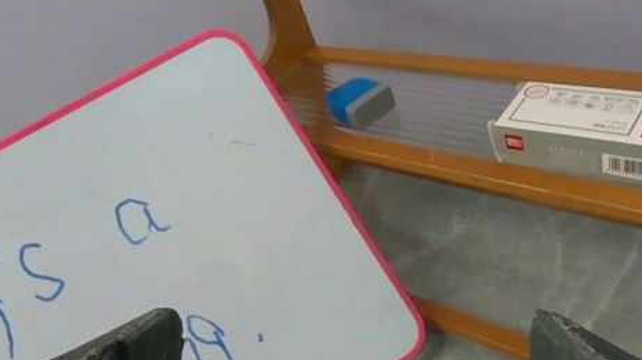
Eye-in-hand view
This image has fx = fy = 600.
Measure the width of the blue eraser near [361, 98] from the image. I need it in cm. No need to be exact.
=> Approximately 5 cm.
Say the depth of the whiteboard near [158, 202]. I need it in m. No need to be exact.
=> Approximately 0.44 m.
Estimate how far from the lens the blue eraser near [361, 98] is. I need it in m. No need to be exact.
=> Approximately 0.50 m.
